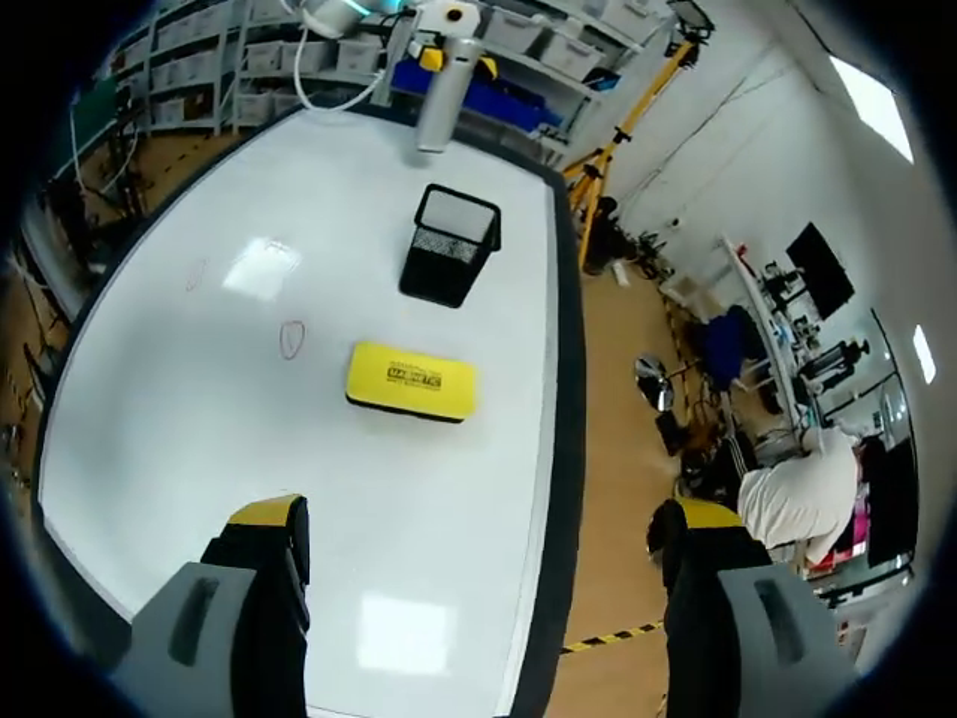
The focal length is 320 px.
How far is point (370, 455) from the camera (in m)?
0.239
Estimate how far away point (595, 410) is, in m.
1.431
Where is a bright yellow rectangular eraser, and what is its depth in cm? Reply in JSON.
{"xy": [391, 380], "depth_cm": 24.6}
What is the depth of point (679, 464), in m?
1.516
